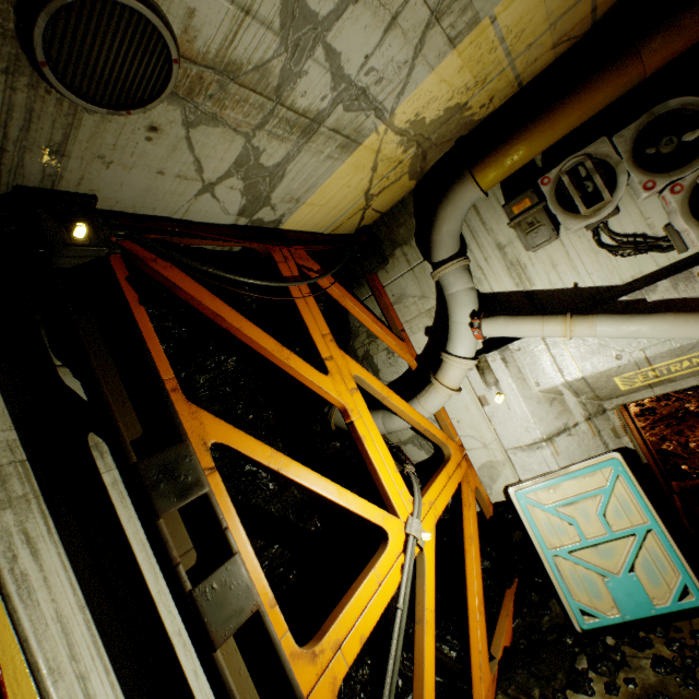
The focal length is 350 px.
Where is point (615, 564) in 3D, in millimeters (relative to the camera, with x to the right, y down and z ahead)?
(3653, 2948, 4801)

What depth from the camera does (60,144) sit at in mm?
2580

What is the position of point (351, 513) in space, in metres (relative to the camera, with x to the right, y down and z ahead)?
(0.02, 1.97, 4.18)

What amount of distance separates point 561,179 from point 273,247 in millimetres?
3940

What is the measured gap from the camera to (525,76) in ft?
14.8

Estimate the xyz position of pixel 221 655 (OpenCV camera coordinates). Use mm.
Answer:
(-949, 2265, 2584)

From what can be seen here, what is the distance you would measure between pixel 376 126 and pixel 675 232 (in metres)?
3.96

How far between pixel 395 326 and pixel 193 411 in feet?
14.2

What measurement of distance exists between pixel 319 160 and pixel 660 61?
389 centimetres

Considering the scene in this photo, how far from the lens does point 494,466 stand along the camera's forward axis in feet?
21.0

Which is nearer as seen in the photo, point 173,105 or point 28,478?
point 28,478

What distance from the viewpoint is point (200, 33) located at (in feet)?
7.60

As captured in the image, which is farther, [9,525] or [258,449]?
[258,449]

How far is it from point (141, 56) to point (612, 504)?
22.9ft

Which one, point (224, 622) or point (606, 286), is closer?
point (224, 622)

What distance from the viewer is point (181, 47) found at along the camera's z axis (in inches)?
92.4

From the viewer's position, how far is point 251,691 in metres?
2.77

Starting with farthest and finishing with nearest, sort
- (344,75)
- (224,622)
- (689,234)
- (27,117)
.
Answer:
(689,234)
(344,75)
(224,622)
(27,117)

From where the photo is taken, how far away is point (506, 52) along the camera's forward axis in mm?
3908

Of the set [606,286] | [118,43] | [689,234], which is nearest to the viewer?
[118,43]

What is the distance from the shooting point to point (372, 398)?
761cm

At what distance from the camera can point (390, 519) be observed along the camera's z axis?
4465mm

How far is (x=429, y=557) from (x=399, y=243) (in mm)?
5130
